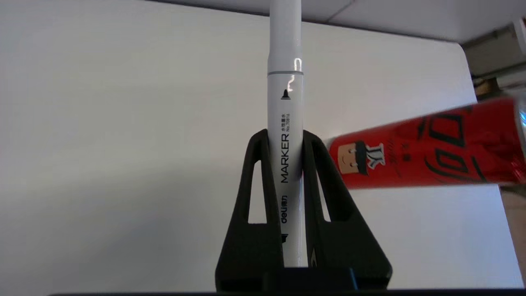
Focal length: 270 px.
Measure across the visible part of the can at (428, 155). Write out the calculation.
Real size ≈ 5.3 cm
Opposite edges: (427, 115), (429, 185)
Size in the image = √((429 − 427)² + (185 − 115)²) = 70 px
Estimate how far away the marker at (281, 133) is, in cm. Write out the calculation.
Real size ≈ 1.5 cm
Opposite edges: (268, 133), (302, 133)
Size in the image = 302 − 268 = 34 px
Depth = focal length × real size / size in the image = 270 × 1.5 / 34 = 11.9 cm
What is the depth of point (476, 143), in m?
0.166
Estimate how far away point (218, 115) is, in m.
0.221
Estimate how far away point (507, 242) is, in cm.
47.5
